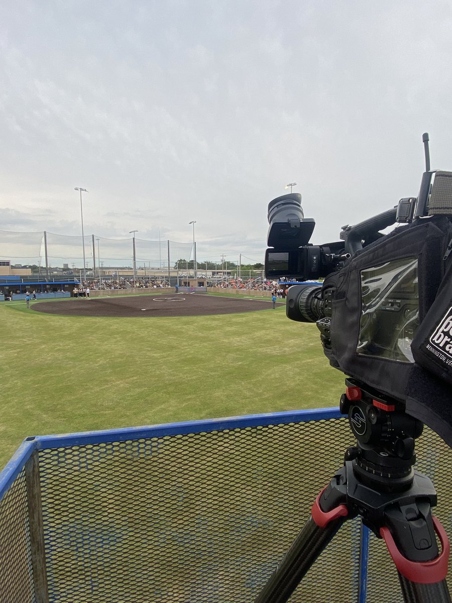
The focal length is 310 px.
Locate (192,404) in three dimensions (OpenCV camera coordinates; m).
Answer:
(-0.54, 1.65, 4.98)

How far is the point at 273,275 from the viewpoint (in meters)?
1.69

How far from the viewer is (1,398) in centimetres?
547

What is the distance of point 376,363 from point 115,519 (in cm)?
155

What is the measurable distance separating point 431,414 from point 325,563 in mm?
1754

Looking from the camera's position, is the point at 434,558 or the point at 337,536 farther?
the point at 337,536

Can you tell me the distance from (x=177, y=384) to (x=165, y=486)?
437cm

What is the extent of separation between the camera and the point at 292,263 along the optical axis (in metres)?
1.59

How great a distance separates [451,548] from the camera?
2.08 metres

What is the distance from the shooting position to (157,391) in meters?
5.64

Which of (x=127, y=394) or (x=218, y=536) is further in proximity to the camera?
(x=127, y=394)

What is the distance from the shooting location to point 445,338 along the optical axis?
545mm

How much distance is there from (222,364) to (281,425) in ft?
19.4

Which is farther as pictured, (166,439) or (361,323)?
(166,439)

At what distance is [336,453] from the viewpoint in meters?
1.71

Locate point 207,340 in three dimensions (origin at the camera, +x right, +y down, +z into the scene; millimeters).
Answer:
(-617, 1311, 10406)

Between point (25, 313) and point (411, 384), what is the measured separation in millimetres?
22497

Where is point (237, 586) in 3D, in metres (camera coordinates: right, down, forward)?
(0.06, 1.57, 1.70)

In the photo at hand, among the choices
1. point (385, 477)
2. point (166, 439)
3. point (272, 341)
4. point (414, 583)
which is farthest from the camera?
point (272, 341)

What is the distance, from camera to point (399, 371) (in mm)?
696

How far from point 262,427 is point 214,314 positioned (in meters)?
16.1

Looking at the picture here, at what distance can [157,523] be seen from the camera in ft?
5.41

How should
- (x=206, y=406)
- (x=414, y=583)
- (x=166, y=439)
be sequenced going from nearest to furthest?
(x=414, y=583), (x=166, y=439), (x=206, y=406)
